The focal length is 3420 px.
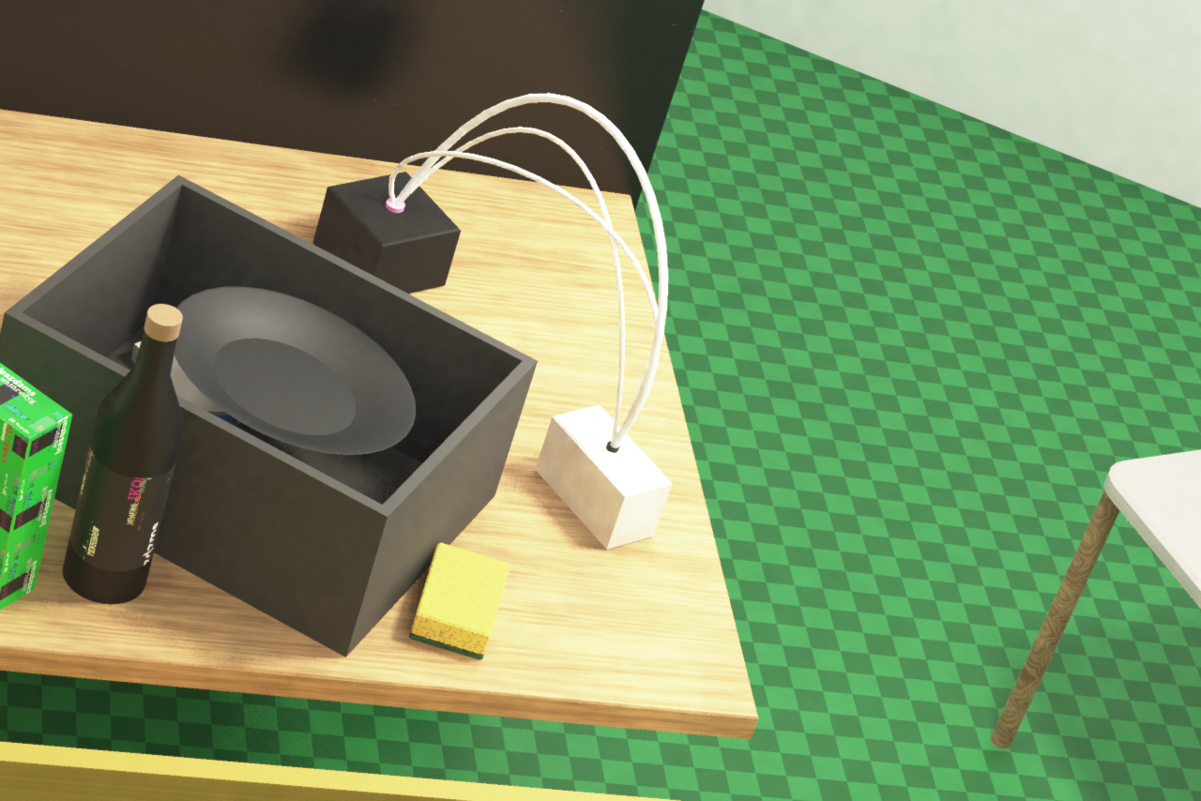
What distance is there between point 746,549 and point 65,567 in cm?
169.0

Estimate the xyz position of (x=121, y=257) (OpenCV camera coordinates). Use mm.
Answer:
(-452, -135, 3221)

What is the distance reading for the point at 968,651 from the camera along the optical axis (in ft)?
14.949

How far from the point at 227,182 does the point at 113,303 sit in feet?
1.222

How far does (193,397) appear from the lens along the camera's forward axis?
3.172m

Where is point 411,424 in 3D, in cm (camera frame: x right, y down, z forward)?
(-17.4, 2.2, 315.0)

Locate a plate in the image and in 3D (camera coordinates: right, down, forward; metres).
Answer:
(294, 370), at (-0.285, -0.027, 3.178)

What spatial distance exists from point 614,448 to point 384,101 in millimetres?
572

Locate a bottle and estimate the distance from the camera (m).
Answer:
(128, 472), 2.952 m

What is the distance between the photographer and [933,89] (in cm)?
564.2

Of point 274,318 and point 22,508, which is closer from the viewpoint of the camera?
point 22,508

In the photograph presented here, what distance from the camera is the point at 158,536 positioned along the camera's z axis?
3103 millimetres

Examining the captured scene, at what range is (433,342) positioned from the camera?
323.5 centimetres

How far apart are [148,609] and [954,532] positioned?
1.920m

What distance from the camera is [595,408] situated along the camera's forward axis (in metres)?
3.338

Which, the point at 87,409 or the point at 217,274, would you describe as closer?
the point at 87,409

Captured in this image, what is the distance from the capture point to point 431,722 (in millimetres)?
4177

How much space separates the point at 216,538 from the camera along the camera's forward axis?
307.3 centimetres
